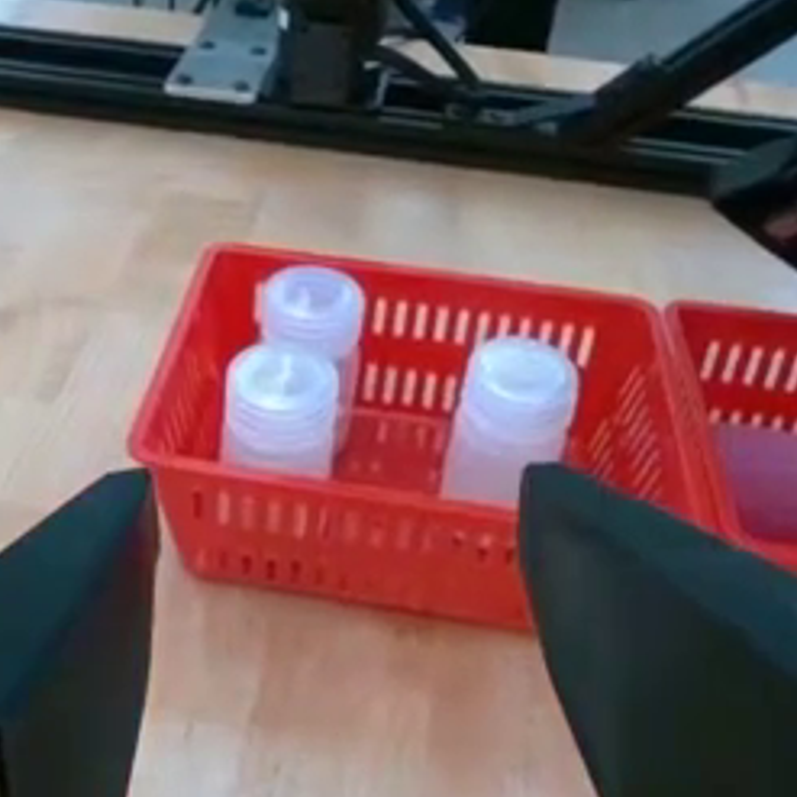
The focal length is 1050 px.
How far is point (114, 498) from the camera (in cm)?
9.6
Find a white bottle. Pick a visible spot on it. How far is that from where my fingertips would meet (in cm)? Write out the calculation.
Where the fingertips would meet: pixel (340, 500), depth ≈ 11.0 cm
White bottle: pixel (517, 401), depth ≈ 29.7 cm
Ahead = object depth - fingertip depth = 29.7 - 11.0 = 18.7 cm
Right of the fingertips ≈ 6.8 cm
Down from the fingertips ≈ 0.5 cm
Distance = √(ahead² + right² + down²) = √(18.7² + 6.8² + 0.5²) = 19.9 cm
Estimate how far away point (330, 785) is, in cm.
26.3
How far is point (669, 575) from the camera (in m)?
0.077
